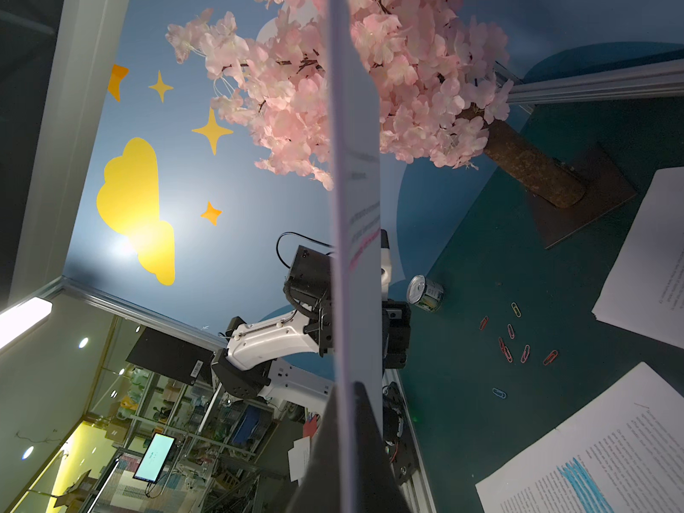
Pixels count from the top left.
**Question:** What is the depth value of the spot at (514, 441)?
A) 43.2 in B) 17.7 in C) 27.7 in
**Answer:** B

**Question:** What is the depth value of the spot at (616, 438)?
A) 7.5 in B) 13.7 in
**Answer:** B

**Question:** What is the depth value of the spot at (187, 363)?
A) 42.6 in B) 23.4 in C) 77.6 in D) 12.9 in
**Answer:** A

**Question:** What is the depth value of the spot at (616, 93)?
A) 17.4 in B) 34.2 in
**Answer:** A

